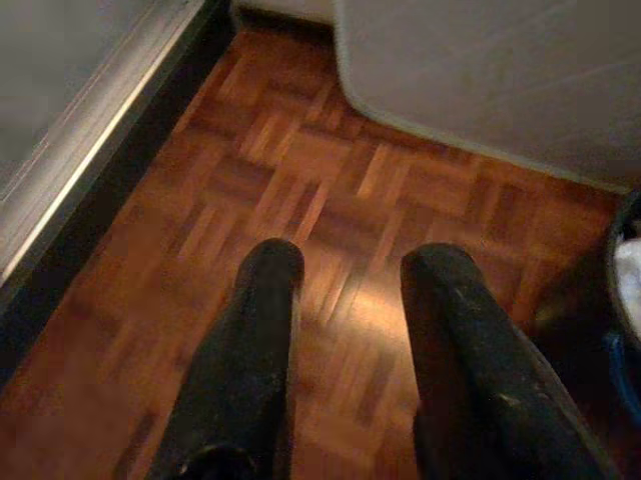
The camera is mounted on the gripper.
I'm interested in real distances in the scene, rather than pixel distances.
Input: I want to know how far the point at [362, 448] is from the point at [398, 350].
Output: 15.4 cm
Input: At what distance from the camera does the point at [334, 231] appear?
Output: 72.3 cm
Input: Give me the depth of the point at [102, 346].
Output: 69.4 cm
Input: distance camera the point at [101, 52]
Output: 73.1 cm
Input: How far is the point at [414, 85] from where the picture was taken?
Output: 67.0 cm
